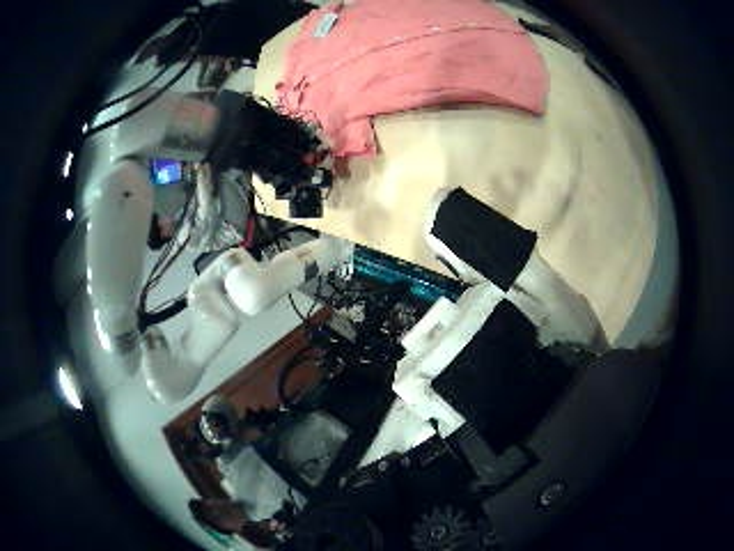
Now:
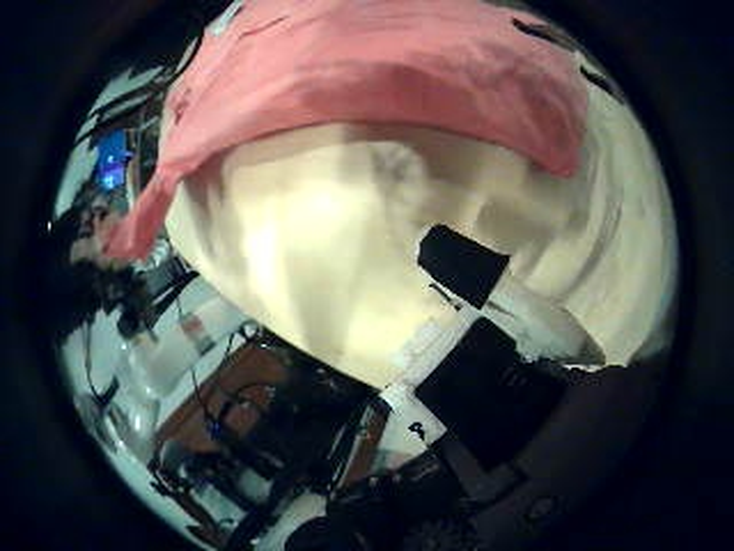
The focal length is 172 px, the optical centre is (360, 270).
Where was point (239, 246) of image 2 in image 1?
[370, 181]
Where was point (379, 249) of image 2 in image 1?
[469, 165]
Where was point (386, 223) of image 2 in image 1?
[472, 153]
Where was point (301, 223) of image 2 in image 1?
[427, 157]
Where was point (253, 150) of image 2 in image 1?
[394, 121]
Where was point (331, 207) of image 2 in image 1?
[445, 148]
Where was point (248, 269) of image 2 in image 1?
[374, 197]
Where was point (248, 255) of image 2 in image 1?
[378, 185]
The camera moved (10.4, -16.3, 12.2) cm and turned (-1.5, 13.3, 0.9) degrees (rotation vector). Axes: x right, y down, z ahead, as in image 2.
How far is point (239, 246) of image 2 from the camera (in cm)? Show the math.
Match in image 1: (370, 181)
Lens distortion: too large to triangulate
Estimated depth ≈ 20.4 cm
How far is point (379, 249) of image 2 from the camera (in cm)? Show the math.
Match in image 1: (469, 165)
Lens distortion: too large to triangulate
Estimated depth ≈ 13.0 cm
